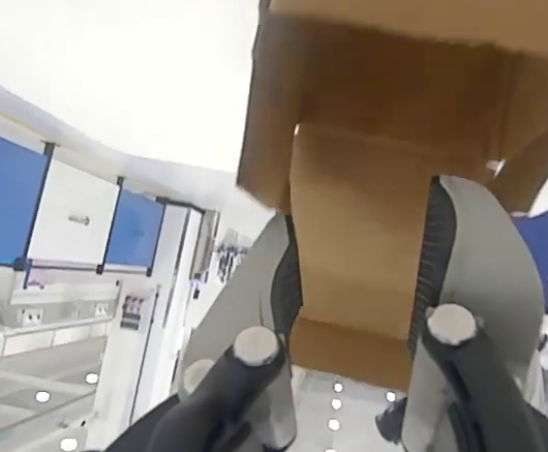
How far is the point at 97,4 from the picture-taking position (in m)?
0.316

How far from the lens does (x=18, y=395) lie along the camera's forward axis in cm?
633.1

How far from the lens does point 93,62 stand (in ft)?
1.377

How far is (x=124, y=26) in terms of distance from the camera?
34.1 cm

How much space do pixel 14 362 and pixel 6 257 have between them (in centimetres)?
248.0

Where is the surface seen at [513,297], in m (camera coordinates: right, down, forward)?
(0.047, 0.014, 0.092)

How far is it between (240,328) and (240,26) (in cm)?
25.1

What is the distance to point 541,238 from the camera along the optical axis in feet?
3.777

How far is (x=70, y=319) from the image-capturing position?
21.716 ft

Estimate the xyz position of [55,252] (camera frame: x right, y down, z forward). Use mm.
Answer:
(-2146, 287, 5218)

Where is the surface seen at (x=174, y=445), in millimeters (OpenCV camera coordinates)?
(-14, 32, 74)

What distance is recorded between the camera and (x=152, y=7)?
30.6 cm

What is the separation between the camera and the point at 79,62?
427 millimetres

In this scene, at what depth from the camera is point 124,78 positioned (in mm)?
444

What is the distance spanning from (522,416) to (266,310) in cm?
5.0
